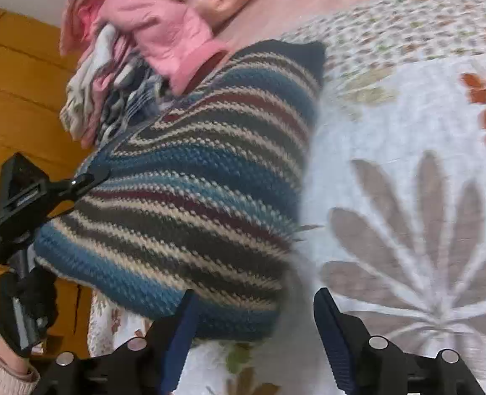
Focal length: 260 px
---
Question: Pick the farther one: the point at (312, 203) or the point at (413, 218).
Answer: point at (312, 203)

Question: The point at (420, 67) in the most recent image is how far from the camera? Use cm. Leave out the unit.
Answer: 17.7

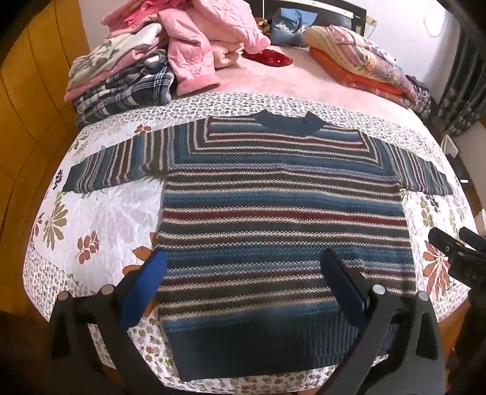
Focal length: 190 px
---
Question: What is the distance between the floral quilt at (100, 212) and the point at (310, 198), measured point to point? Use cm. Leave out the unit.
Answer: 44.0

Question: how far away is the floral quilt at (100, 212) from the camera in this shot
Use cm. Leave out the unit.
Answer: 32.3

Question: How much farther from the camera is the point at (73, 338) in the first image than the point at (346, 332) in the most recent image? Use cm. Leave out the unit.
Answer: 108.8

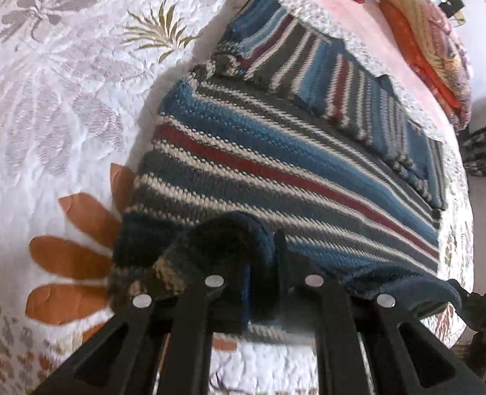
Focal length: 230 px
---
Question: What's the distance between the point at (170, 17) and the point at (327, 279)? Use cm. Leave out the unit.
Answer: 28.7

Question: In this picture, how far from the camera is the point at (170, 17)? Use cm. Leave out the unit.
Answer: 19.9

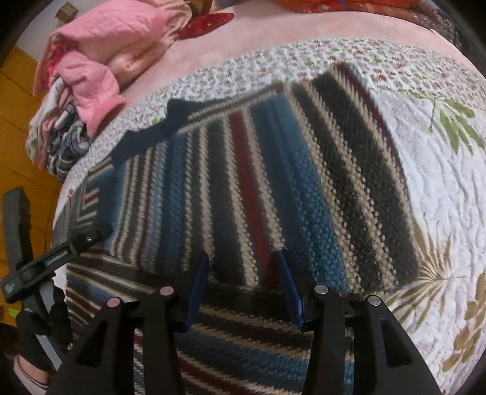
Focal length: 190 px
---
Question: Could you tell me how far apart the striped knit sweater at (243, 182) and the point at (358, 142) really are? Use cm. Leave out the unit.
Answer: 8.6

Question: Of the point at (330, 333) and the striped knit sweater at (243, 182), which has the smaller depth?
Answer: point at (330, 333)

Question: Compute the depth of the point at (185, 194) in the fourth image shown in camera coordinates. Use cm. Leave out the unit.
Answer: 15.9

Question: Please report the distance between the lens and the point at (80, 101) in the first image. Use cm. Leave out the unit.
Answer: 59.1

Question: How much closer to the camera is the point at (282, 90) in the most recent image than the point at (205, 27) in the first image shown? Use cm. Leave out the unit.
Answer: 35.6

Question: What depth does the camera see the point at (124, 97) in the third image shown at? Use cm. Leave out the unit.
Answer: 16.3

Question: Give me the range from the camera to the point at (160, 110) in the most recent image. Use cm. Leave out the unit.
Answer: 26.5

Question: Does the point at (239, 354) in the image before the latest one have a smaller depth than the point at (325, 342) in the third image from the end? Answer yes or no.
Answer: yes

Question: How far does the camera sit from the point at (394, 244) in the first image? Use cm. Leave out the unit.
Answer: 15.9

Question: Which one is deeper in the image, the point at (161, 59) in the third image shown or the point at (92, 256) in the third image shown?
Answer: point at (161, 59) in the third image shown

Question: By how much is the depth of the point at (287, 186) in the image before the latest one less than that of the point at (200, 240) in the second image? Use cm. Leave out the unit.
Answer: 8.9

